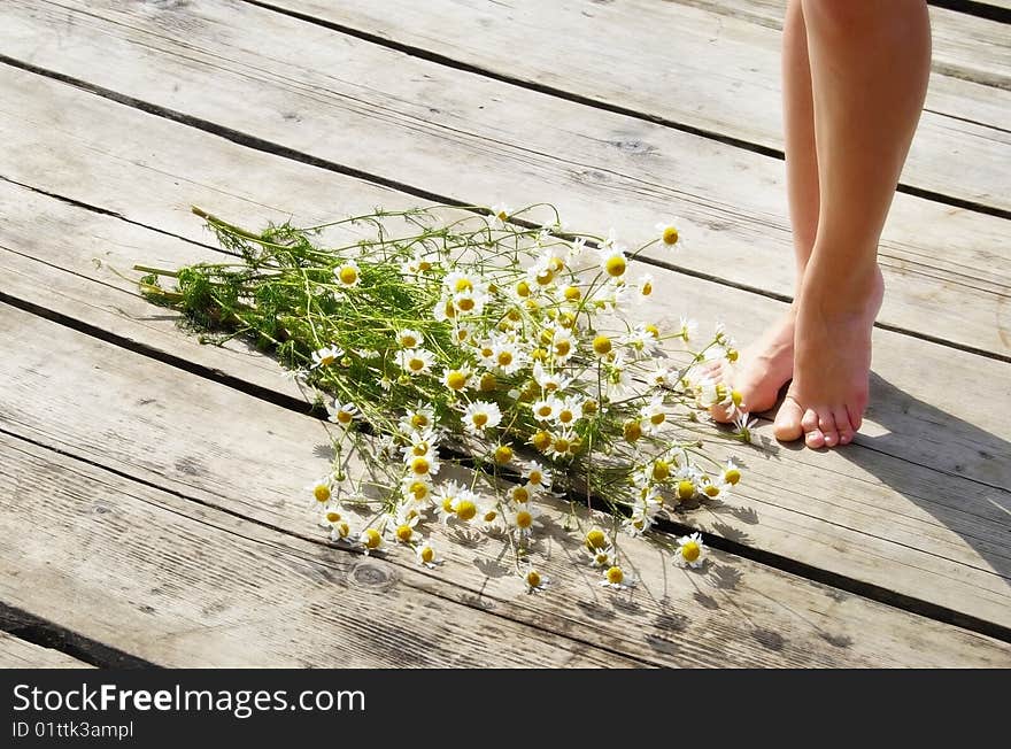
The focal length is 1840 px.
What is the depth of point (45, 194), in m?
1.917
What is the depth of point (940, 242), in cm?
193.0
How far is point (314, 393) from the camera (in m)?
1.699
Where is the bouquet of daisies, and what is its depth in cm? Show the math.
Position in the image: (477, 376)
Endpoints: (141, 270), (739, 468)
Apparent size = sqrt((739 - 141)**2 + (468 - 270)**2) = 630 px
Physical size ~ 56.0 cm
Depth = focal length * physical size / apparent size = 1840 * 56.0 / 630 = 163.6 cm
